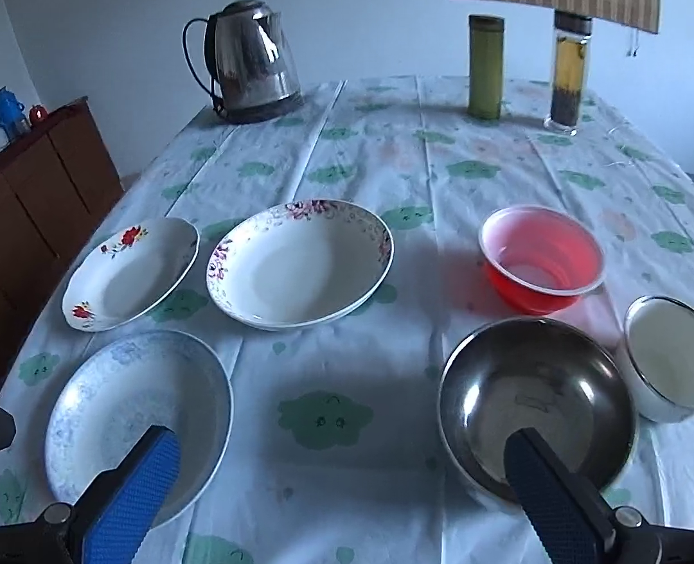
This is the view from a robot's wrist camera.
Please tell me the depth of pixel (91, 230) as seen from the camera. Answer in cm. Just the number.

209

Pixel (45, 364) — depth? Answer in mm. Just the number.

332

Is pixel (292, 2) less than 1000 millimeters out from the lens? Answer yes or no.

no

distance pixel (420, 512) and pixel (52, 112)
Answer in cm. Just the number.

279

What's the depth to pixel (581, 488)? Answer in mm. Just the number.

70

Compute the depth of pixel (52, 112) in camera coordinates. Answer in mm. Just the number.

1824

